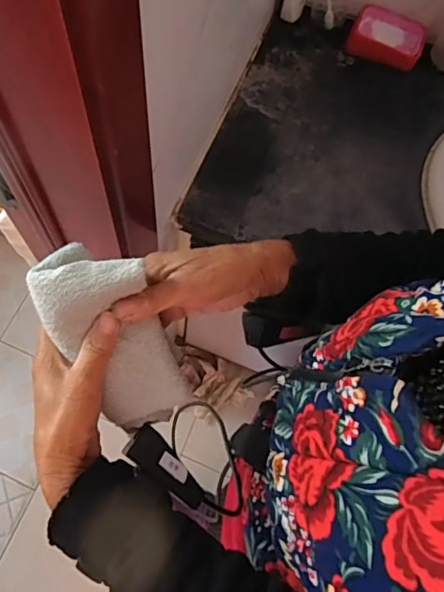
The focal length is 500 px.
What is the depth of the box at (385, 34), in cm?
87.3
